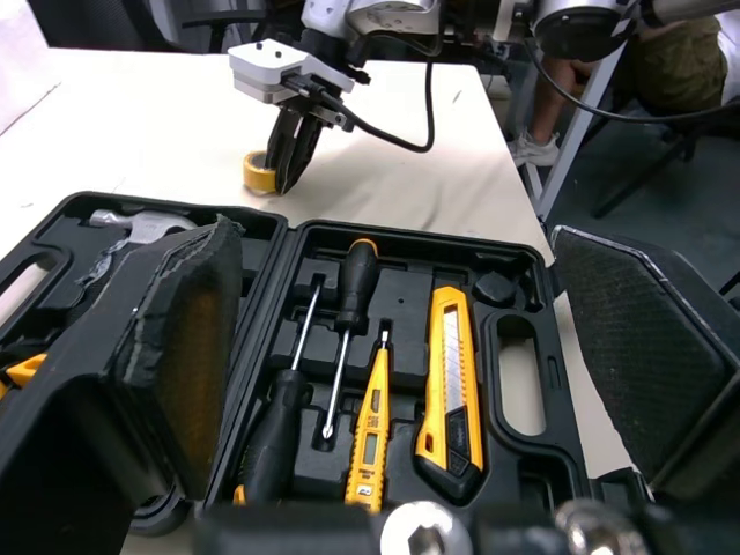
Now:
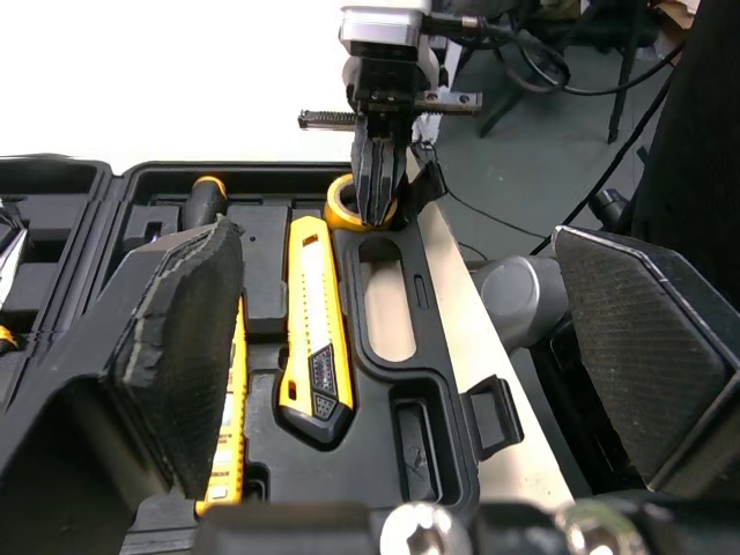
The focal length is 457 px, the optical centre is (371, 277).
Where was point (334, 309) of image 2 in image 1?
[470, 375]
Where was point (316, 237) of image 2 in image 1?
[456, 306]
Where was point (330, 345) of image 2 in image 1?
[464, 407]
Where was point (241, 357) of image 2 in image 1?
[385, 404]
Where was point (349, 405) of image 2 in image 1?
[480, 467]
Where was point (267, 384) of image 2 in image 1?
[407, 433]
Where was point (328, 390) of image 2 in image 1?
[462, 449]
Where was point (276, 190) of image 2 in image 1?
[422, 257]
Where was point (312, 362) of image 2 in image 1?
[448, 421]
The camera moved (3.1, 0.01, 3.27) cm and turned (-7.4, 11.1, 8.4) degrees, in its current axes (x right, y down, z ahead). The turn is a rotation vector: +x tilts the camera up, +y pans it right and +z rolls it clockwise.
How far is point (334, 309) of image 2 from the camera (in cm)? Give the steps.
In image 1: (470, 375)
Lens distortion: small
Without the rotation = (470, 375) rotated by (7.4, -11.1, -8.4) degrees = (388, 305)
Disparity in x = 388 - 334 = 54 px
Pixels from centre = 388 - 371 = 17 px
Depth = (focal length * move right - pixels from centre * move ahead) / disparity = (457 * 3.1 - 17 * 3.27) / 54 = (1416.7 - 55.59) / 54 = 1361.11 / 54 = 25.2 cm
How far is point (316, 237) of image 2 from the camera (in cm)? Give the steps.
In image 1: (456, 306)
Lens distortion: small
Without the rotation = (456, 306) rotated by (7.4, -11.1, -8.4) degrees = (366, 241)
Disparity in x = 366 - 316 = 50 px
Pixels from centre = 366 - 371 = -5 px
Depth = (focal length * move right - pixels from centre * move ahead) / disparity = (457 * 3.1 - (-5) * 3.27) / 50 = (1416.7 - (-16.35)) / 50 = 1433.05 / 50 = 28.7 cm
